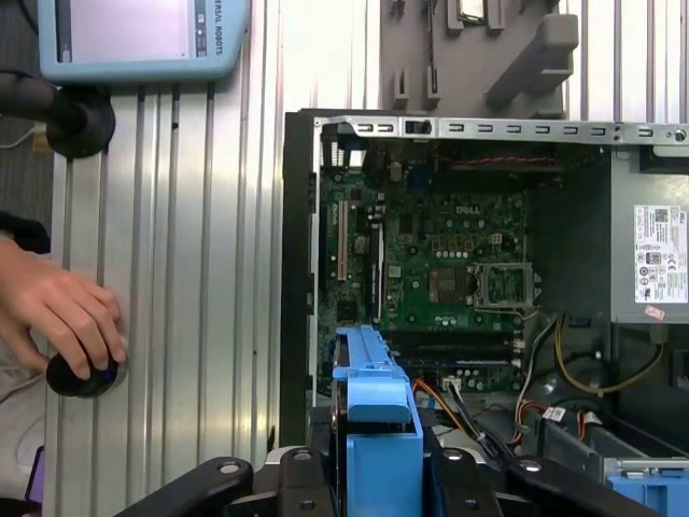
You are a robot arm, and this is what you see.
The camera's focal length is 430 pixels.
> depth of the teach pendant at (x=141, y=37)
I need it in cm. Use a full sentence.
From where the picture was taken, the teach pendant at (x=141, y=37) is about 46.4 centimeters away.
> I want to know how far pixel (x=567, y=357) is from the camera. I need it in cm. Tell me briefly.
Judging by eye, pixel (x=567, y=357) is 48.2 centimeters from the camera.
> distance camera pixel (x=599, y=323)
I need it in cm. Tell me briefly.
Judging by eye, pixel (x=599, y=323) is 48.4 centimeters from the camera.
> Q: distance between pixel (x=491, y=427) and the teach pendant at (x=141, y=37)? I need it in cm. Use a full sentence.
From pixel (x=491, y=427) to the teach pendant at (x=141, y=37) it is 57.6 centimeters.
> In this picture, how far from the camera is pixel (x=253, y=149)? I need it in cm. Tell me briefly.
Pixel (x=253, y=149) is at a depth of 49.3 centimeters.
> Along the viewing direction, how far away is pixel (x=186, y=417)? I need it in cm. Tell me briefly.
In camera coordinates, pixel (x=186, y=417) has a depth of 48.2 centimeters.
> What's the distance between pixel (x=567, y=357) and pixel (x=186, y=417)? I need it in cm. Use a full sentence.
A string stretched from pixel (x=567, y=357) to pixel (x=186, y=417) would measure 43.8 centimeters.
